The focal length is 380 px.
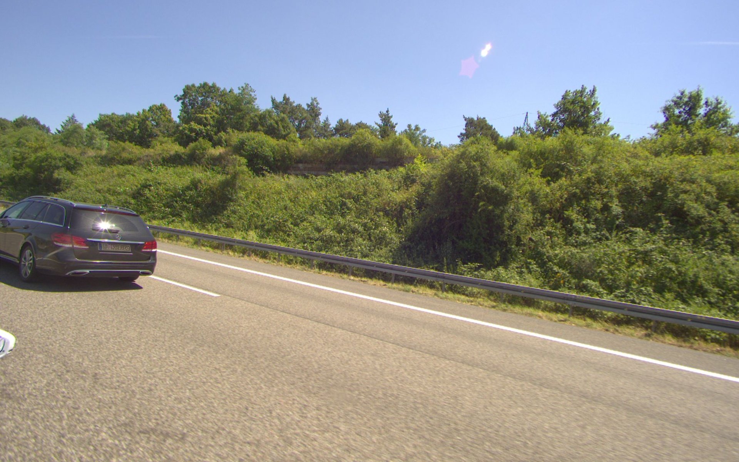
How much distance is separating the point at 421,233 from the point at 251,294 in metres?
10.9

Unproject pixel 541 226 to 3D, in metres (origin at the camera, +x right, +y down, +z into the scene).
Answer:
(7.35, -0.59, 16.36)

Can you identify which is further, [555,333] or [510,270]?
[510,270]

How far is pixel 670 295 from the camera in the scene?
11.3 m

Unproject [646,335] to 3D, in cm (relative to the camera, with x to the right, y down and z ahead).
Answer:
(734, 243, 1015)

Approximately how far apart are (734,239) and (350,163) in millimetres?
22774

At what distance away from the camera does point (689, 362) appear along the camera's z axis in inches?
295

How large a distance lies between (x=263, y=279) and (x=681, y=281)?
13.3 m

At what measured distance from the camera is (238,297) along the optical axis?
783cm

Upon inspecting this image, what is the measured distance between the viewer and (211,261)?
46.2ft

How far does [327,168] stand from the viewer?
3089 centimetres

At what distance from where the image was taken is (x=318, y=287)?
11.1 m

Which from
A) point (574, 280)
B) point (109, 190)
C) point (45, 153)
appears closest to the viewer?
point (574, 280)

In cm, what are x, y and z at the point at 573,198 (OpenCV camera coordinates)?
(892, -180, 1677)

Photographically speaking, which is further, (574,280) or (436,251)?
(436,251)

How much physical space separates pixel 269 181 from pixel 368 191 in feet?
35.2

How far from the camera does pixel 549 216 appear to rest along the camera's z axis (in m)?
15.9

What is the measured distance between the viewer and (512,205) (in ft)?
54.5

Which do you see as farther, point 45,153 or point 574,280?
point 45,153

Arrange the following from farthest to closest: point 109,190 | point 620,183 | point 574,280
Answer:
1. point 109,190
2. point 620,183
3. point 574,280

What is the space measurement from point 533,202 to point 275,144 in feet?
75.5

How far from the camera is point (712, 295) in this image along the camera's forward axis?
11.7 meters

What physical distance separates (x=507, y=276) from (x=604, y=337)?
5.44 meters
